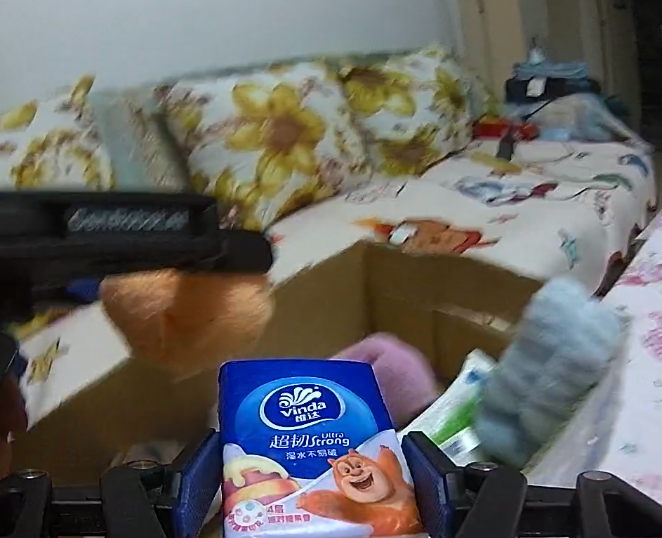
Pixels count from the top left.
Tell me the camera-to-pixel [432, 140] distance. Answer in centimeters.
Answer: 142
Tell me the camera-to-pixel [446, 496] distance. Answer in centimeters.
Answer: 9
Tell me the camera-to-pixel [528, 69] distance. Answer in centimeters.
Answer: 189
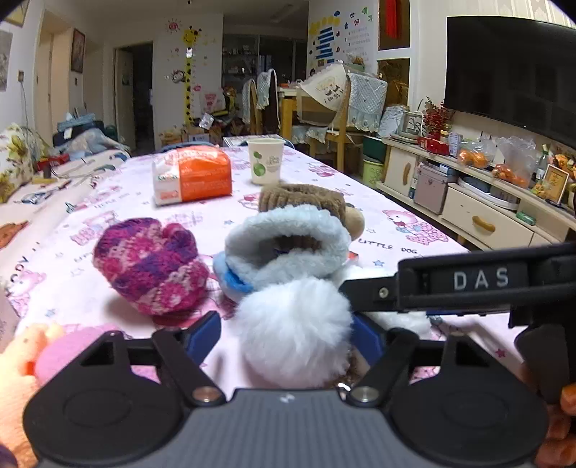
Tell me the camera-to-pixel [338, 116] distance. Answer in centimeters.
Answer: 173
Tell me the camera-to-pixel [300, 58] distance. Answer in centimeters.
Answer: 409
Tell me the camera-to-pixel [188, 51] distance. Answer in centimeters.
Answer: 293
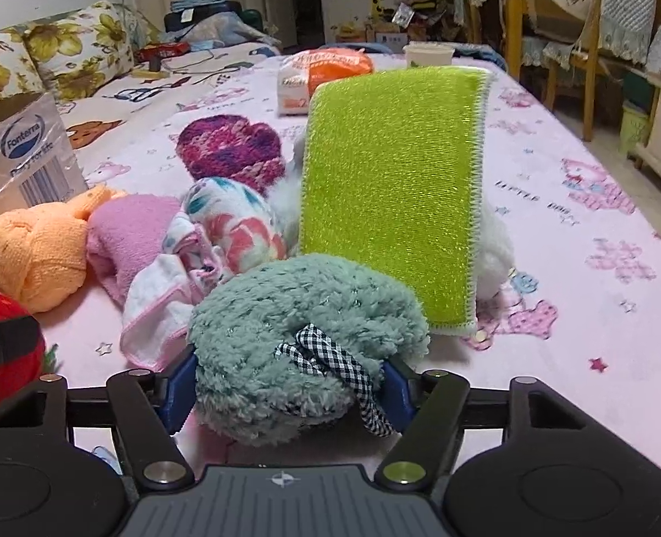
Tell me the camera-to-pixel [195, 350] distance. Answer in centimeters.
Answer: 12
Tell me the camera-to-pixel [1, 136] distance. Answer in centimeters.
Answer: 21
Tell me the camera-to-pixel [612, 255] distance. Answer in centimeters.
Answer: 23
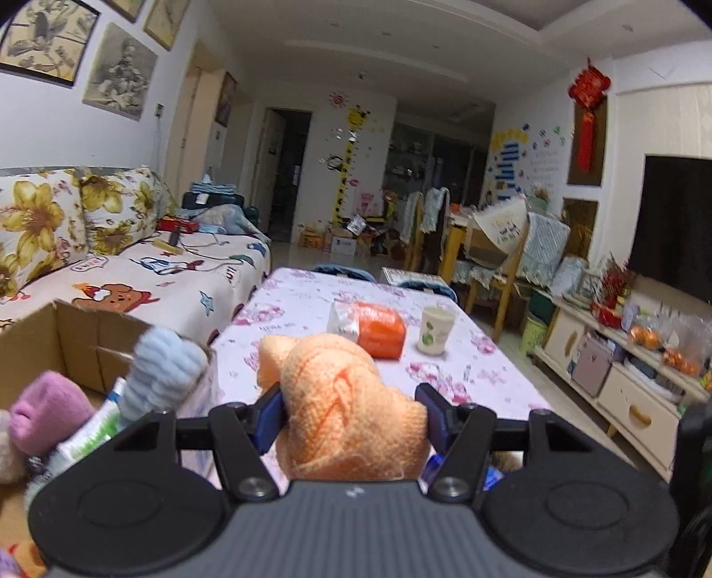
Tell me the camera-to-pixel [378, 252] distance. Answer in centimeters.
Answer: 443
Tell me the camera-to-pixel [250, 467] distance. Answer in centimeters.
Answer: 7
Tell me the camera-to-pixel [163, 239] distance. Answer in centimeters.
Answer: 137
